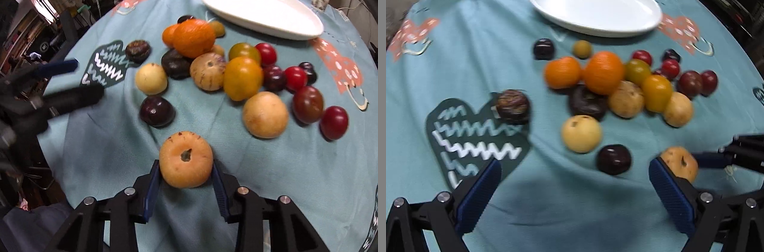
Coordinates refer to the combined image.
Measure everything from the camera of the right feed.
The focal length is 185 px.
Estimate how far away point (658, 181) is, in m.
0.097
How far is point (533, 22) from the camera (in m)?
0.280
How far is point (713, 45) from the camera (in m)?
0.322
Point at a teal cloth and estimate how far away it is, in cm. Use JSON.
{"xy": [562, 230], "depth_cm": 14.3}
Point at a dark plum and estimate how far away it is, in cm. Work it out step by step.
Position in the image: (614, 164)
Endpoints: (595, 159), (632, 159)
Apparent size = 632 - 595 = 37 px
Actual size ≈ 3.6 cm
Distance from the camera = focal length * actual size / apparent size = 185 * 3.6 / 37 = 18.0 cm
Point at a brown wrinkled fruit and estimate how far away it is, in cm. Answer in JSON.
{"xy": [513, 106], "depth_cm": 18.4}
